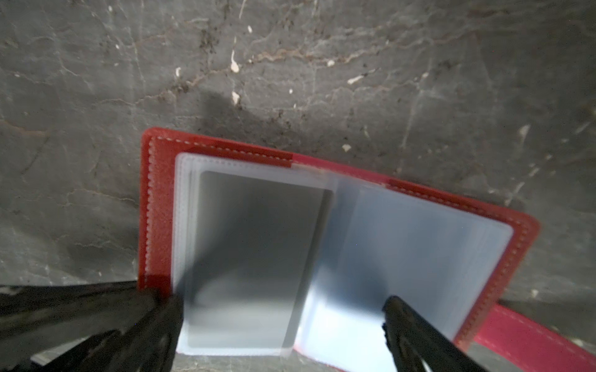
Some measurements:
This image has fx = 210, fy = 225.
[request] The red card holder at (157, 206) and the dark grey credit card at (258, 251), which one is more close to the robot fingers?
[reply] the dark grey credit card
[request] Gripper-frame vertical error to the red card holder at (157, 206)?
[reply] 0.044 m up
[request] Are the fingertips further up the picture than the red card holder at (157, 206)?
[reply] no
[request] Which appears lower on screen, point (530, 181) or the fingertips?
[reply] the fingertips
